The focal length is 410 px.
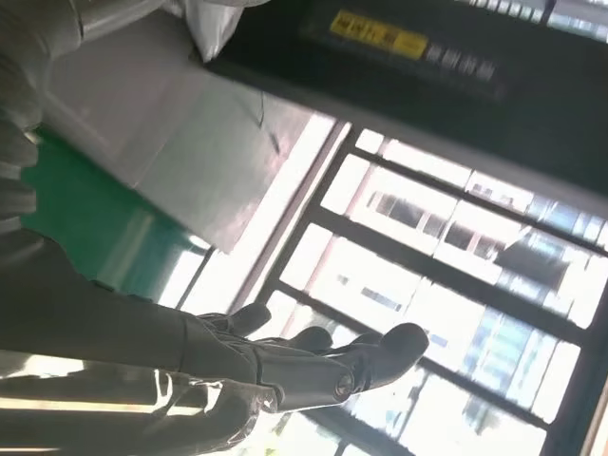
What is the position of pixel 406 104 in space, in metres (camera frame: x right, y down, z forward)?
(0.082, -0.099, 0.325)

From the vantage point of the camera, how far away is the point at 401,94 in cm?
32.7

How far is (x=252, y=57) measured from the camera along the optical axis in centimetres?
37.0

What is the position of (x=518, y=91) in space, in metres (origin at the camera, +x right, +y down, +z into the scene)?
(0.162, -0.103, 0.303)

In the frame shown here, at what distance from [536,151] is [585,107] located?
0.05 metres

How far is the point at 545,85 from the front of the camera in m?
0.30

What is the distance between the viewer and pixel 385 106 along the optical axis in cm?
33.0

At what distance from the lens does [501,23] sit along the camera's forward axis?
322 millimetres

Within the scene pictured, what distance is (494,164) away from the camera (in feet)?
0.98

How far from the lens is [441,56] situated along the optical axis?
1.069 ft

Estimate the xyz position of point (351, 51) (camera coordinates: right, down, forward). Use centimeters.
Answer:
(4.0, -14.9, 34.6)

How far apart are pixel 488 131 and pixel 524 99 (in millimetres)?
36

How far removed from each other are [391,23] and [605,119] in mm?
180

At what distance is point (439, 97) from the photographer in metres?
0.32

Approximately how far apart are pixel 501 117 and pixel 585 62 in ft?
0.25

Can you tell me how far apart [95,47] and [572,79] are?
0.36m

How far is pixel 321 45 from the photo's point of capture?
355mm

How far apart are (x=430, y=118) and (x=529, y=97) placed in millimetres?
73
